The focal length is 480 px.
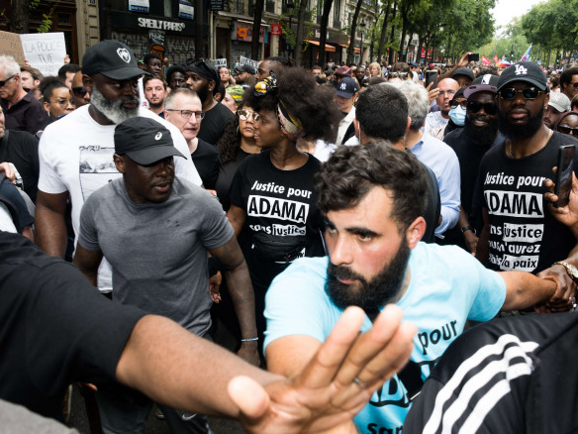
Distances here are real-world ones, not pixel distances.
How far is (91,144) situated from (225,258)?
46.4 inches

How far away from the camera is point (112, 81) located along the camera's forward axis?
338 centimetres

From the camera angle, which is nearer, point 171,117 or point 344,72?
point 171,117

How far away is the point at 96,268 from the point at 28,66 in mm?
7333

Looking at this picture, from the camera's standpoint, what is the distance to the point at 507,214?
3.33 metres

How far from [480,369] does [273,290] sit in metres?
0.82

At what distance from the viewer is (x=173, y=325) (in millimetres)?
1351

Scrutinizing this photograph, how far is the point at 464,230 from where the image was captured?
4.33m

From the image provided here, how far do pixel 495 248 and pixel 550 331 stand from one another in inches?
94.2

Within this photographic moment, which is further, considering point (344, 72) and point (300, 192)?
point (344, 72)

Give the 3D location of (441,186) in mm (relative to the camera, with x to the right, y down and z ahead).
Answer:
(1269, -251, 3936)

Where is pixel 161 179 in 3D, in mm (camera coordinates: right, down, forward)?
(-710, -207, 2688)

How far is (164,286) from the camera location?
274 cm

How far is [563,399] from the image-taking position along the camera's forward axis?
109cm

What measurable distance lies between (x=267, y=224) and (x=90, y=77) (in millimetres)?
1638

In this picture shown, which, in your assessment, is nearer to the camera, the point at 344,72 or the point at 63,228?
the point at 63,228

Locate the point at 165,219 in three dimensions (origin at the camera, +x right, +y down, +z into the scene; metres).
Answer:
(-0.69, 0.01, 2.70)

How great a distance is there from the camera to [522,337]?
1.25m

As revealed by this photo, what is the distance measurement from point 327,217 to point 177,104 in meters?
2.95

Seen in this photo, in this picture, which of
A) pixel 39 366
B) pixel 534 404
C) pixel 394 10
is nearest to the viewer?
pixel 534 404

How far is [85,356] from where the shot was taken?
133 cm

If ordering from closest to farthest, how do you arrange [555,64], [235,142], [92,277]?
[92,277] < [235,142] < [555,64]

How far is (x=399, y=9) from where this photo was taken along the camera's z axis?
3863cm
